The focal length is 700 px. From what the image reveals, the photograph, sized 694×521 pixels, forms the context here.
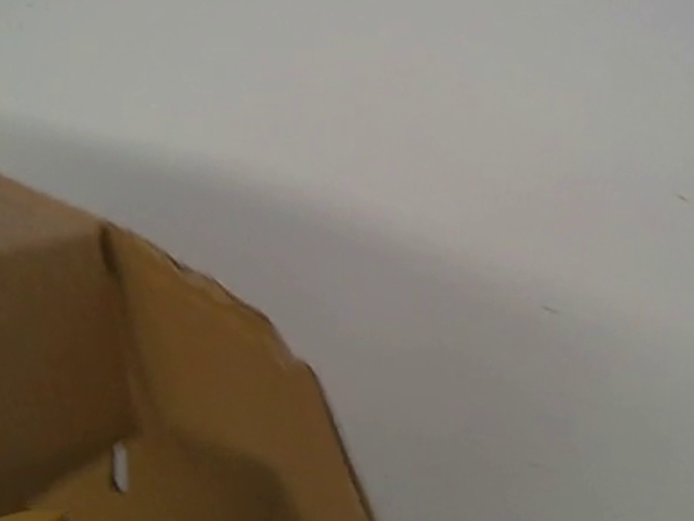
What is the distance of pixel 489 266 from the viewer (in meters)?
0.320

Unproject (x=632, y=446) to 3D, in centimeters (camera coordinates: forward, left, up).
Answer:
(26.6, -11.3, -7.4)

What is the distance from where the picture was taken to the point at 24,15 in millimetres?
440

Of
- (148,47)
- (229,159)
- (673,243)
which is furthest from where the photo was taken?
(148,47)

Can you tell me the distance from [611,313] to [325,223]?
0.138 m

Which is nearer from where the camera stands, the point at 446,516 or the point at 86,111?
the point at 446,516

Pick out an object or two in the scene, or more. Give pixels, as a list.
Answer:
- paper box (9, 347)

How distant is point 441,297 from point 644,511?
0.394 feet

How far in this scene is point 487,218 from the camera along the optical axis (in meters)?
0.337

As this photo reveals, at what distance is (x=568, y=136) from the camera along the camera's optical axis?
36.8 centimetres

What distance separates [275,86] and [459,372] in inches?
7.86

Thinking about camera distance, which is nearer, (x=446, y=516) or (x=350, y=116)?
(x=446, y=516)

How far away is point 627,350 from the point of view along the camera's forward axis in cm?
29.2

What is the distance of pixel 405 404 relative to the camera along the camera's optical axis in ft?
0.921

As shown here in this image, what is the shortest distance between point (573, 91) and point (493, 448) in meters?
0.219

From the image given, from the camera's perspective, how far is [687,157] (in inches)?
14.07

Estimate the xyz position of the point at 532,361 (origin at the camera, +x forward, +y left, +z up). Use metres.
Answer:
(0.290, -0.079, -0.043)

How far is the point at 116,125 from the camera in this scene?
0.381m
